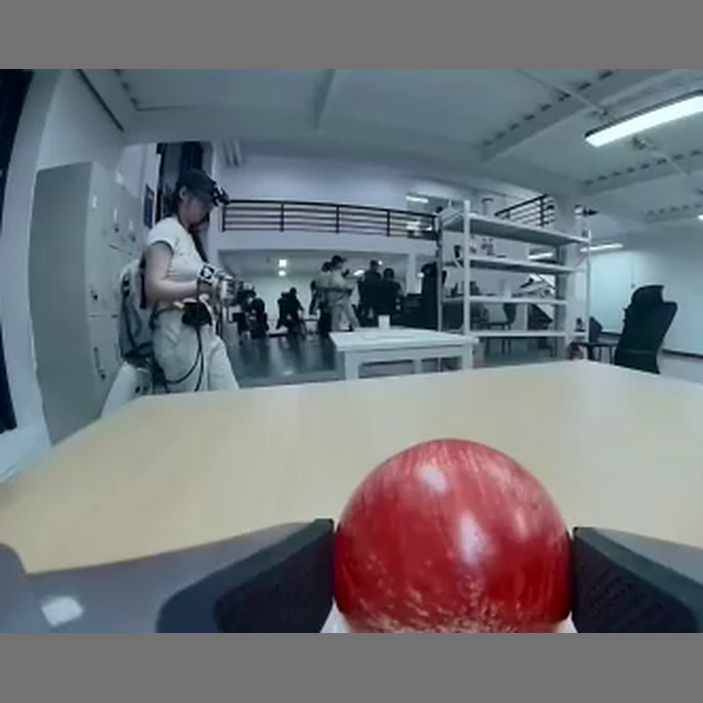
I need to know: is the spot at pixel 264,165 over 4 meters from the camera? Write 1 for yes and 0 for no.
1
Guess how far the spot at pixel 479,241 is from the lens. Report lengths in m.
3.03
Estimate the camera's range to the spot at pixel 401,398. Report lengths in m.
0.47
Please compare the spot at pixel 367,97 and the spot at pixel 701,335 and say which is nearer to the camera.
spot at pixel 367,97
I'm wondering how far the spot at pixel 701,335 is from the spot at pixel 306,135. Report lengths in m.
6.21
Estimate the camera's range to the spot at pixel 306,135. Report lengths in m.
2.90
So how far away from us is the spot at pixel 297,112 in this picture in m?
2.81
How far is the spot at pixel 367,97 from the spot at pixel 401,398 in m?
3.14
